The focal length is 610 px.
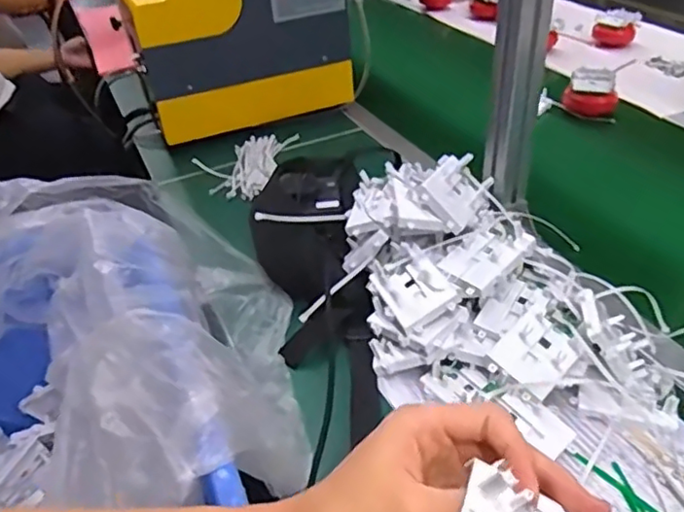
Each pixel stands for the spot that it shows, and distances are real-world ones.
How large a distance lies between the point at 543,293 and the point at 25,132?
4.284 ft

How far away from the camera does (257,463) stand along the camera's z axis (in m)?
0.44

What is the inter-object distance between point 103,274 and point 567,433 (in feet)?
1.31

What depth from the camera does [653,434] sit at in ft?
1.64

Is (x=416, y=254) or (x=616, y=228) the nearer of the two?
(x=416, y=254)

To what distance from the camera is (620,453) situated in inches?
19.66

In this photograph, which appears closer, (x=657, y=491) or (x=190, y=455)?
(x=190, y=455)

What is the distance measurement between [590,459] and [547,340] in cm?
10.3

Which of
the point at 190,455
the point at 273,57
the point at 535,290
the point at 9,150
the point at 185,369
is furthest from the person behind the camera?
the point at 9,150

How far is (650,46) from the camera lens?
119.8 centimetres

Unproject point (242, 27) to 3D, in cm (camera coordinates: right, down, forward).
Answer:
(-14.6, -33.9, 90.6)

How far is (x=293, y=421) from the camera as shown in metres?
0.54

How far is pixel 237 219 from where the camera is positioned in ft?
2.74

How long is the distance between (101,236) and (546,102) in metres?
0.80

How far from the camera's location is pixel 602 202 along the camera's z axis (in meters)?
1.03

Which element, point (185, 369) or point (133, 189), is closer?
point (185, 369)

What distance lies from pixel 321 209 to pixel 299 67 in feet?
1.31

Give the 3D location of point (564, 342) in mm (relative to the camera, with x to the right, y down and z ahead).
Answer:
(195, 76, 533)

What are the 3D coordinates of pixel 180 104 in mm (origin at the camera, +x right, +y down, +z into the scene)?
(-246, -232, 939)

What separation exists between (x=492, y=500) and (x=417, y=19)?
1444mm

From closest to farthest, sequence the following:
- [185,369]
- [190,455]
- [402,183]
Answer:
[190,455]
[185,369]
[402,183]

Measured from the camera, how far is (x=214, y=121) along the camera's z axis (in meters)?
0.98

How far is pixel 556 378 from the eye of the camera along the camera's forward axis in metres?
0.52
